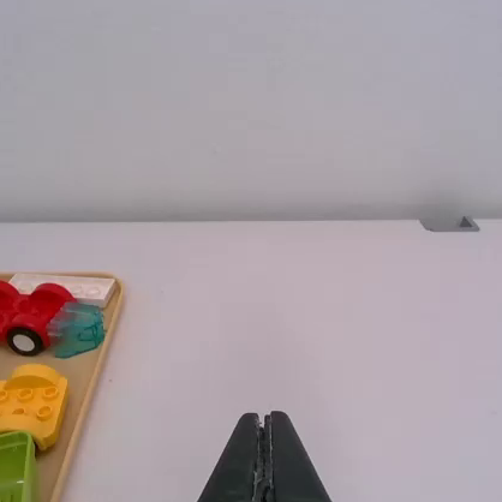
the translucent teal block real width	1.5 inches
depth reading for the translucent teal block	14.2 inches
